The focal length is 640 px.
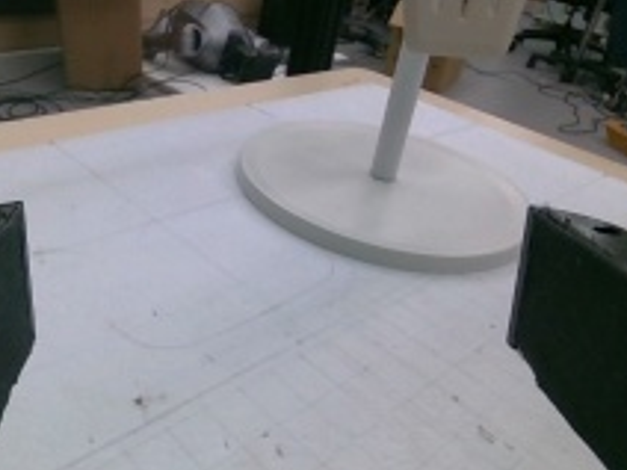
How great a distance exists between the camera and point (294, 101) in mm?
626

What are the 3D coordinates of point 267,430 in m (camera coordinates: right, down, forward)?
(-0.020, 0.079, 0.263)

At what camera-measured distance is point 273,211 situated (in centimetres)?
41.2

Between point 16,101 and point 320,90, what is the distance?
1.866 metres

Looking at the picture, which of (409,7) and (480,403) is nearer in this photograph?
(480,403)

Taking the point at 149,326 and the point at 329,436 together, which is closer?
the point at 329,436

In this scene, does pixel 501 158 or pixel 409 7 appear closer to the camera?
pixel 409 7

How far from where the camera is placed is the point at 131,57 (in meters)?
2.381

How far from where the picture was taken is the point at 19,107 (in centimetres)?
211.8

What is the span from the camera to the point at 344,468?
25.6cm

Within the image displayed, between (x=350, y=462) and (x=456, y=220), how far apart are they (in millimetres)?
220

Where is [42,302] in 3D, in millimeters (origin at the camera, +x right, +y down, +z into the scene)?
(-132, 33, 298)

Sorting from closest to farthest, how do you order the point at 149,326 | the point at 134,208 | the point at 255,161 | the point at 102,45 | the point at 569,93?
1. the point at 149,326
2. the point at 134,208
3. the point at 255,161
4. the point at 102,45
5. the point at 569,93

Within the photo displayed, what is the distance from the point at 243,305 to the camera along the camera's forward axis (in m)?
0.331

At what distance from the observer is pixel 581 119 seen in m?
3.178

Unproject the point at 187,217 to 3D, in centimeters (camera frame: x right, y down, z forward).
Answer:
(-7.9, -1.1, 39.5)

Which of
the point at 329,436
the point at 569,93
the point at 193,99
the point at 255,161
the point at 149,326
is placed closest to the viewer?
the point at 329,436

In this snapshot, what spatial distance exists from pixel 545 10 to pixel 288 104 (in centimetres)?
424.4

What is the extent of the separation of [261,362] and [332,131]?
28.4cm

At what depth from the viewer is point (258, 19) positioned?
11.830 feet

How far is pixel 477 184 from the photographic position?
1.638 feet

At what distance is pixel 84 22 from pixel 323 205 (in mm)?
2145

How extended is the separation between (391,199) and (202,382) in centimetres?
21.6
